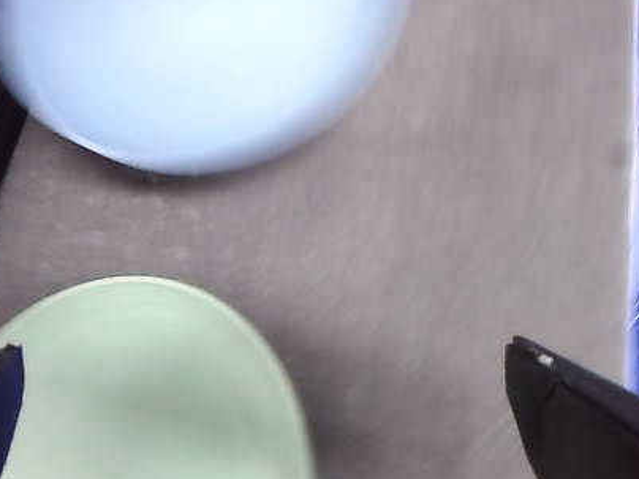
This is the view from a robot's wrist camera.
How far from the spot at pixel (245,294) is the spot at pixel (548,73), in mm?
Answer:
Approximately 187 mm.
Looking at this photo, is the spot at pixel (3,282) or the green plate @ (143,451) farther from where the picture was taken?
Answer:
The spot at pixel (3,282) lies farther out.
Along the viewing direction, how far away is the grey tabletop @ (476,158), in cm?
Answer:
About 35.8 cm.
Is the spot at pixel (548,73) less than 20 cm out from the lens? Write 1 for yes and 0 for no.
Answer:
0
